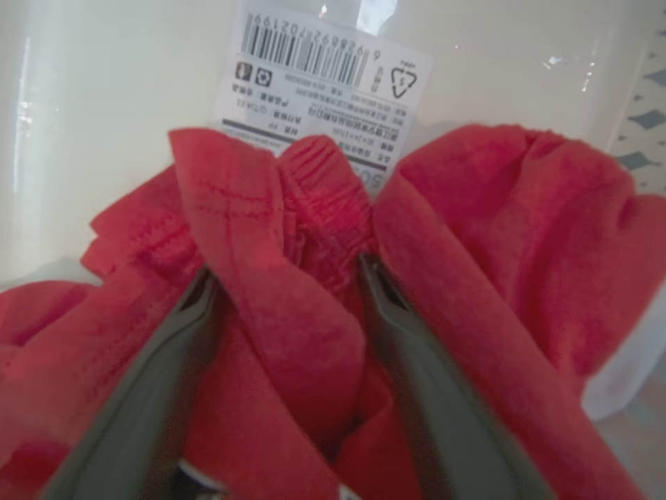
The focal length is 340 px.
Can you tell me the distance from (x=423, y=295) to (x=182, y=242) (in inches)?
2.69

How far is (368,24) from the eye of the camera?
0.100 metres

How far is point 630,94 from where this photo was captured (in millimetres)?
103

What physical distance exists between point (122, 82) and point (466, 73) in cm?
10.7

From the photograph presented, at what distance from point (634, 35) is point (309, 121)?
0.099 meters

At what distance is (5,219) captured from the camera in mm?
100

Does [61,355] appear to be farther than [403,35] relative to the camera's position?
No

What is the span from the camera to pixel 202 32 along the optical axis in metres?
0.096

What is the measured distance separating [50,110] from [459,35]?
129 millimetres

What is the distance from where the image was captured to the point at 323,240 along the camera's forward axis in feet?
0.334

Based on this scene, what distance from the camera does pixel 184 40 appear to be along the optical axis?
96mm

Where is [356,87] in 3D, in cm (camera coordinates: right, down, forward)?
(0.7, -5.1, 10.5)

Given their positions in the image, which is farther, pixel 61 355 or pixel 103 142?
pixel 103 142

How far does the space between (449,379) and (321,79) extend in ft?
0.293

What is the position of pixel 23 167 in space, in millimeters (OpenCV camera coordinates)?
(-100, -27, 99)

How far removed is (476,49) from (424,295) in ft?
0.251

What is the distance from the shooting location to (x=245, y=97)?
0.103 m

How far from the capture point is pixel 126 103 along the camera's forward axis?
10.0 cm

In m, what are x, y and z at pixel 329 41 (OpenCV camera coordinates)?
(-0.001, -0.063, 0.100)

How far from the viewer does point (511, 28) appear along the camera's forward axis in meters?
0.102
